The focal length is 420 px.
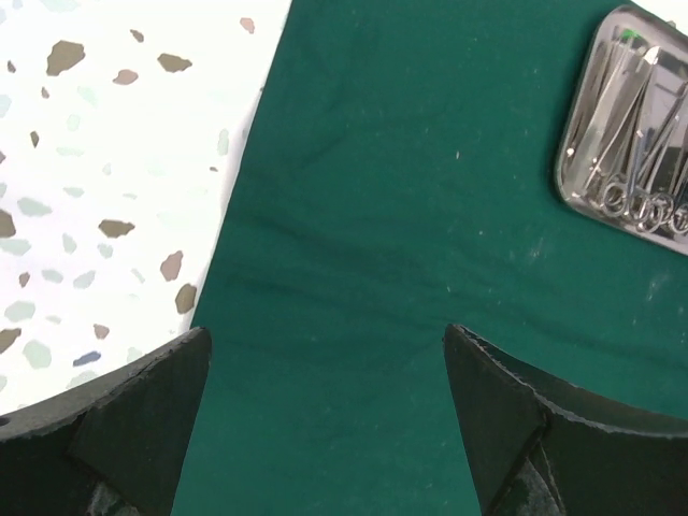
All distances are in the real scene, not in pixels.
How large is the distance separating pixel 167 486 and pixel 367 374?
214mm

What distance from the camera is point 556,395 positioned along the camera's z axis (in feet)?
0.275

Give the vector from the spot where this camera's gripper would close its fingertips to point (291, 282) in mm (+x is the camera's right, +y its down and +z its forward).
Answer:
(-33, -10, 141)

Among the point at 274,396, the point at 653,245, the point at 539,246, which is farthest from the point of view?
the point at 653,245

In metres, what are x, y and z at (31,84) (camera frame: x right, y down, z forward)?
(-0.181, -0.101, 0.235)

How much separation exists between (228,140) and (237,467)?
0.741ft

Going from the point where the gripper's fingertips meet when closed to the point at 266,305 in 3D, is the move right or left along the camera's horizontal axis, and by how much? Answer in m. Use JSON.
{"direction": "left", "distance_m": 0.050}

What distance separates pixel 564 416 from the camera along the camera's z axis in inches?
2.79

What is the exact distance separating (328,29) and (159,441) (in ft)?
0.864

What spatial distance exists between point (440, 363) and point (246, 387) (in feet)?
0.485

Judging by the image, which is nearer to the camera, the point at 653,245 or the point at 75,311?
the point at 75,311

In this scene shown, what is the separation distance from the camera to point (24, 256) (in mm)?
245

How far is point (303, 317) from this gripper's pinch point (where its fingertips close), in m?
0.149

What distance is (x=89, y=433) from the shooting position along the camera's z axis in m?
0.076

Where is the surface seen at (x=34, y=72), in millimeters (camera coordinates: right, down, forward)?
(-179, -107, 235)

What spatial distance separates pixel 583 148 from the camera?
335 millimetres

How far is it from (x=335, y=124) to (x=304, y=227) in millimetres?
73

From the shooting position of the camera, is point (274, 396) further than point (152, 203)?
Yes

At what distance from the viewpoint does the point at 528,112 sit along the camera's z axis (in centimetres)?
32.3

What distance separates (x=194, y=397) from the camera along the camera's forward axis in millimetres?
130

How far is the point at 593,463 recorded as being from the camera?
6.1 cm

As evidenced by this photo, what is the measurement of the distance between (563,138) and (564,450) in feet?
1.052

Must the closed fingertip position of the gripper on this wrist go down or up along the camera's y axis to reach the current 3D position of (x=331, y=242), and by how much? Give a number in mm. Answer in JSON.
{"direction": "up", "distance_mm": 38}

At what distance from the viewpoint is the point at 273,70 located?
0.269 m

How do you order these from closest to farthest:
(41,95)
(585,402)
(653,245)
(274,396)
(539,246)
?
(585,402)
(41,95)
(274,396)
(539,246)
(653,245)

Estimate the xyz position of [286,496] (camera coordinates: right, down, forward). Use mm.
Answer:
(-48, 174, 309)

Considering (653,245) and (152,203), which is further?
(653,245)
